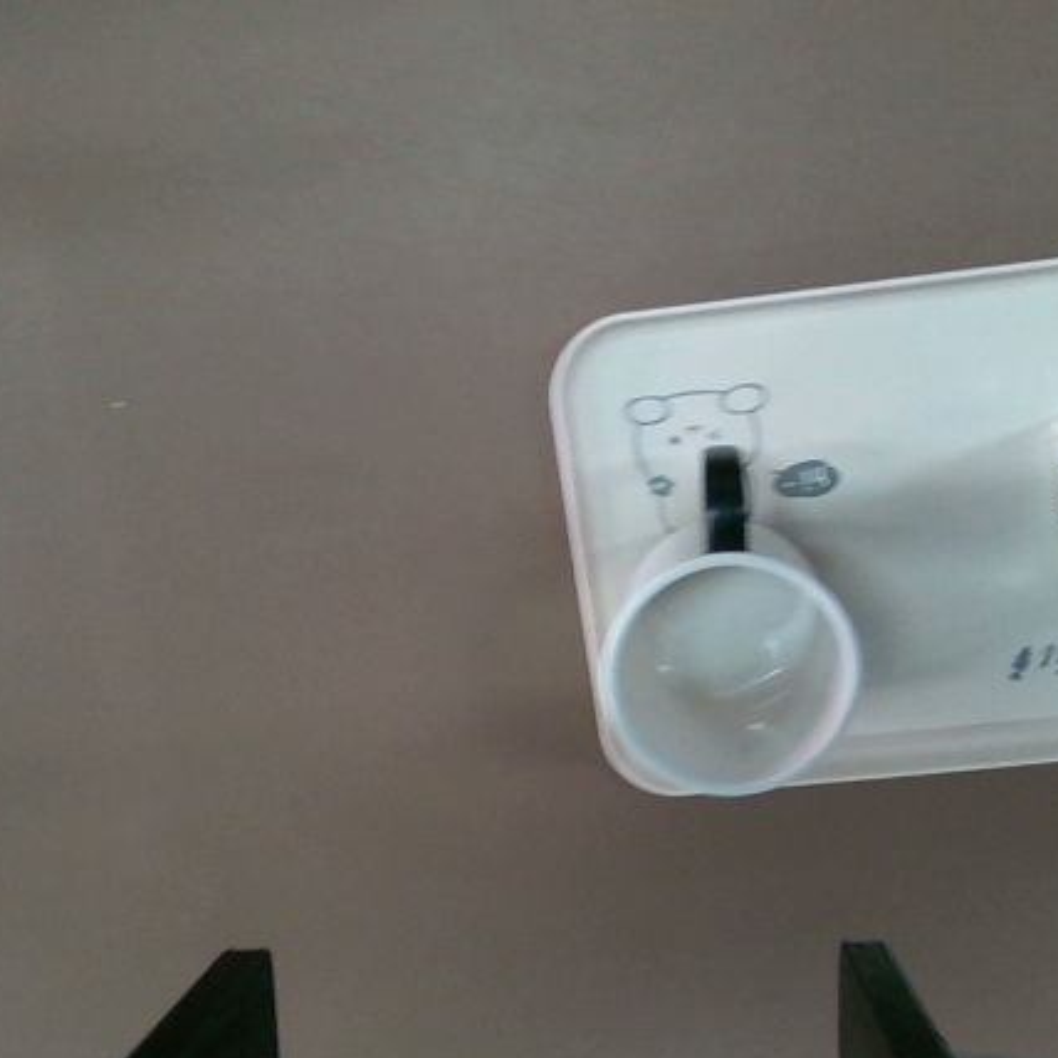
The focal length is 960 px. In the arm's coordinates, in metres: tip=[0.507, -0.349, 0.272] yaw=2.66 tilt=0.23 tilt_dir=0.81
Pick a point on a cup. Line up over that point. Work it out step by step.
Cup: pixel (727, 656)
Spot straight below the gripper: (627, 613)
Error right in the picture: about 0.040 m
Error up in the picture: about -0.048 m
Picture right, in the arm's axes = (cos(yaw), sin(yaw)) = (cos(2.66), sin(2.66)) = (-0.886, 0.463)
Picture up, in the arm's axes = (-sin(yaw), cos(yaw)) = (-0.463, -0.886)
Move = error right * picture right + error up * picture up = 0.040 * (-0.886, 0.463) + (-0.048) * (-0.463, -0.886) = (-0.013, 0.061) m
New position = tip + move = (0.507, -0.349) + (-0.013, 0.061) = (0.494, -0.288) m
Distance to move = sqrt((-0.013)^2 + 0.061^2) = 0.062 m
Already lined up (within 0.02 m)? 0.062 >= 0.02, so no
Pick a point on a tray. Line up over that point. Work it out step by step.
Tray: pixel (888, 406)
Spot straight below the gripper: (627, 613)
Error right in the picture: about 0.107 m
Error up in the picture: about 0.064 m
Picture right, in the arm's axes = (cos(yaw), sin(yaw)) = (cos(2.66), sin(2.66)) = (-0.886, 0.463)
Picture up, in the arm's axes = (-sin(yaw), cos(yaw)) = (-0.463, -0.886)
Move = error right * picture right + error up * picture up = 0.107 * (-0.886, 0.463) + 0.064 * (-0.463, -0.886) = (-0.124, -0.007) m
New position = tip + move = (0.507, -0.349) + (-0.124, -0.007) = (0.383, -0.356) m
Distance to move = sqrt((-0.124)^2 + (-0.007)^2) = 0.124 m
Already lined up (within 0.02 m)? 0.124 >= 0.02, so no
